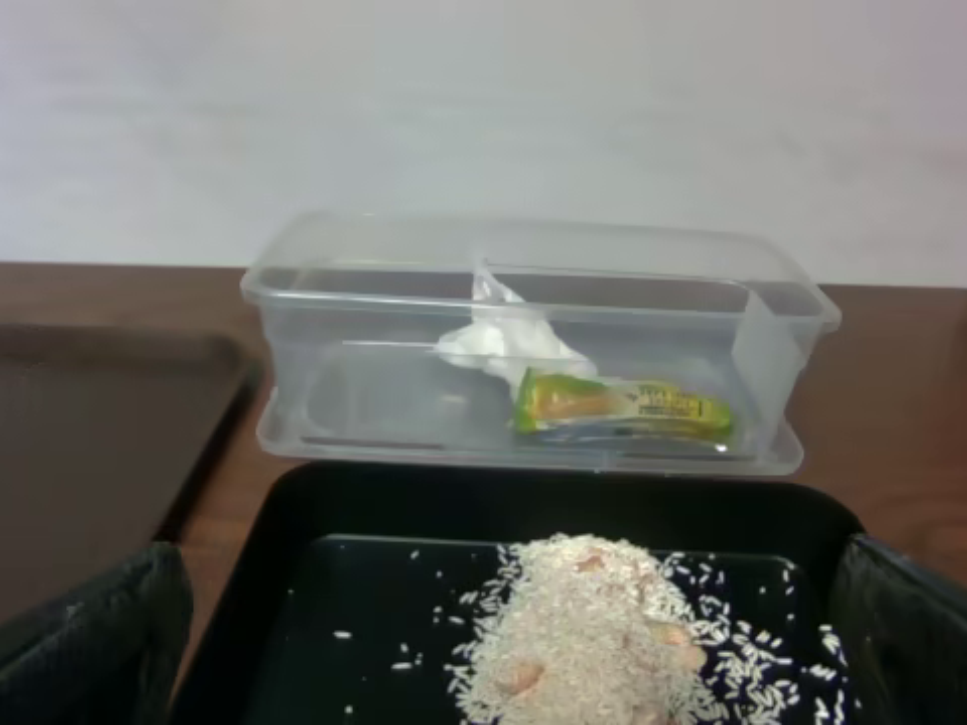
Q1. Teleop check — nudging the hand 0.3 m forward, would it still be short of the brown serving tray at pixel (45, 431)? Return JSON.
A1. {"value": false}

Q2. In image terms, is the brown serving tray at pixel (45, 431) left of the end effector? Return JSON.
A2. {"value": true}

